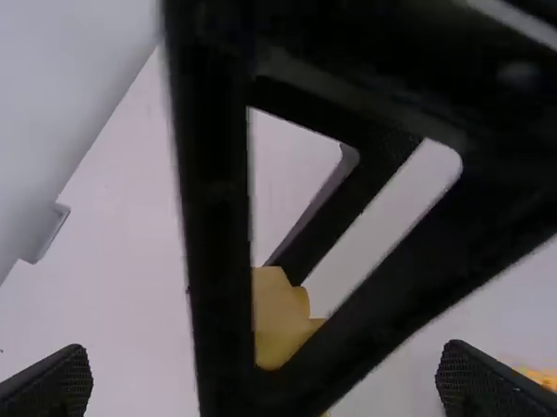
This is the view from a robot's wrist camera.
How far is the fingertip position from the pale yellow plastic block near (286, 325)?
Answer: It measures 35 mm.
